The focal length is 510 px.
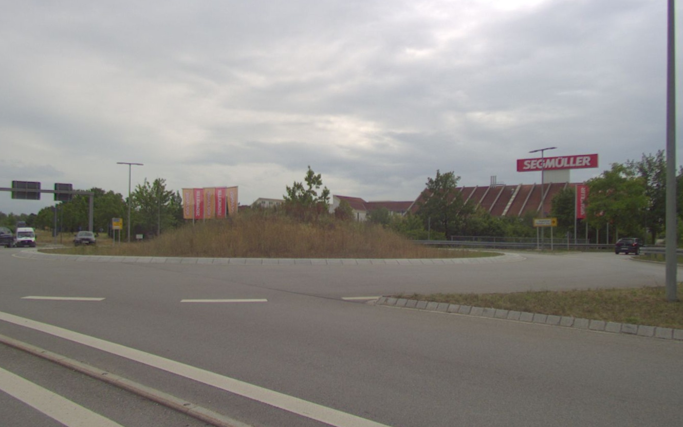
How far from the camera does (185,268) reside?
595 inches

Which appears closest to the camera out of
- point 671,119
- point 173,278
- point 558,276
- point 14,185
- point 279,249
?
point 671,119

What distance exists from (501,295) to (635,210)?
196 feet

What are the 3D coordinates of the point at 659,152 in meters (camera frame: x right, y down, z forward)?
(39.83, -7.43, 67.49)

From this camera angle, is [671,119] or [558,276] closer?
[671,119]

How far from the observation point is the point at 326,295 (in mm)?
10392

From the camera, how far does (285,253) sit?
825 inches

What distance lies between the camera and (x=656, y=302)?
9.52 m

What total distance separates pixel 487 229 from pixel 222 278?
52.2m

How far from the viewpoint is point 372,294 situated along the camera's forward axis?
34.3ft

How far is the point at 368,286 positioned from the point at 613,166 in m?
60.6

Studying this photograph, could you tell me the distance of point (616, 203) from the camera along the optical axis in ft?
200

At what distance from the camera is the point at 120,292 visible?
399 inches

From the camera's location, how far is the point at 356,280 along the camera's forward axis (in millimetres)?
12907

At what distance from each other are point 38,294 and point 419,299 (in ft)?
24.3

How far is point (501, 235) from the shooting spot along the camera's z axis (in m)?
61.2

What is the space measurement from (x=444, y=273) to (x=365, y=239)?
976 cm

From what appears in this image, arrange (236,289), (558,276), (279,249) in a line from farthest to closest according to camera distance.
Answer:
1. (279,249)
2. (558,276)
3. (236,289)

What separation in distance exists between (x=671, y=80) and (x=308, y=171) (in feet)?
174

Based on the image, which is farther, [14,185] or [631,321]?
[14,185]

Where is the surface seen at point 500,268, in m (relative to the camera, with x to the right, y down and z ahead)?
(5.50, 1.88, 18.27)

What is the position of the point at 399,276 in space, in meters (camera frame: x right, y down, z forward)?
(1.56, 1.67, 14.11)

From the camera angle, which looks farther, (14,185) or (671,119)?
(14,185)
